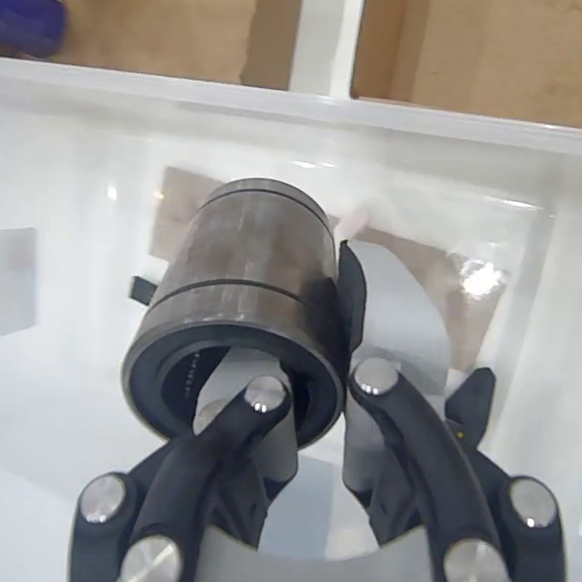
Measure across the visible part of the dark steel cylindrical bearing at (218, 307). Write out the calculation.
Actual size ≈ 4.6 cm
Edges: (152, 303), (338, 316)
Apparent size = √((338 - 152)² + (316 - 303)²) = 186 px
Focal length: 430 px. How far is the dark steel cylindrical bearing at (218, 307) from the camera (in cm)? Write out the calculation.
Depth = focal length · actual size / apparent size = 430 · 4.6 / 186 = 10.6 cm
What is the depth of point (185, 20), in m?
0.250
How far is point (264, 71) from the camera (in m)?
0.203
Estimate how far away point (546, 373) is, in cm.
23.0
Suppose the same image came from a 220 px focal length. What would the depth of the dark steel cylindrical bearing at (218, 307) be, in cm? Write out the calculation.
Depth = focal length · actual size / apparent size = 220 · 4.6 / 186 = 5.4 cm
